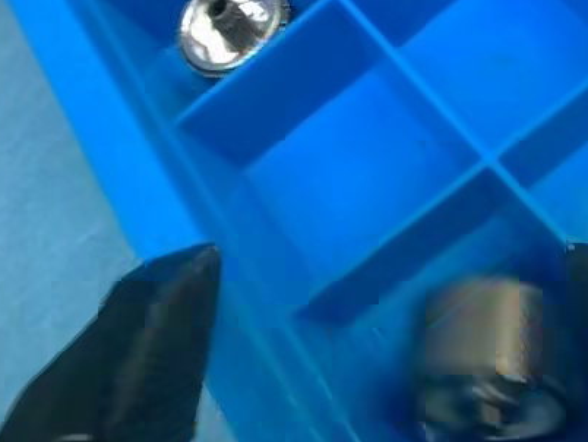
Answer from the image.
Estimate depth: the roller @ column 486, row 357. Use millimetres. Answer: Somewhere near 102 millimetres.
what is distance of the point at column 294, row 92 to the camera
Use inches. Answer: Its depth is about 6.2 inches.
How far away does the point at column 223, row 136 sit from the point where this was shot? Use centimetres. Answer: The point at column 223, row 136 sits about 15.8 centimetres away.
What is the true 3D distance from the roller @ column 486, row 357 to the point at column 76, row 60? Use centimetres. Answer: About 11.1 centimetres, straight-line.
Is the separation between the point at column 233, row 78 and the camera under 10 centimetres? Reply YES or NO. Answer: NO
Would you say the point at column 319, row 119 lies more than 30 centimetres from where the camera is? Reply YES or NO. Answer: NO
